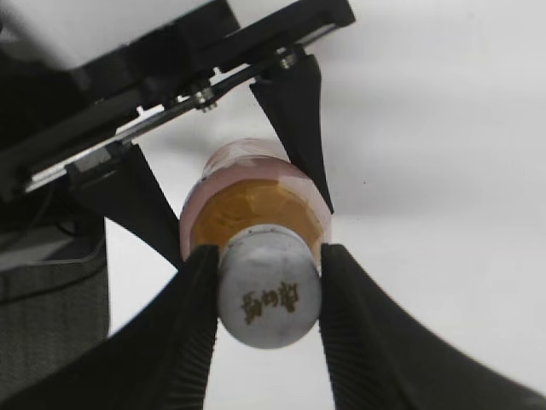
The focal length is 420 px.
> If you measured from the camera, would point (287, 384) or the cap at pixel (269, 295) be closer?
The cap at pixel (269, 295) is closer.
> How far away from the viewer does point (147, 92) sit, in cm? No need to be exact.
13 cm from the camera.
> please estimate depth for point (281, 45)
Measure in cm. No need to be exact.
Somewhere near 16 cm.
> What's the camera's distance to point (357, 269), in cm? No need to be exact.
Roughly 10 cm.
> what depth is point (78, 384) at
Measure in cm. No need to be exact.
6 cm from the camera.
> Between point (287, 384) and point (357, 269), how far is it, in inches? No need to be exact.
Looks like 11 in.
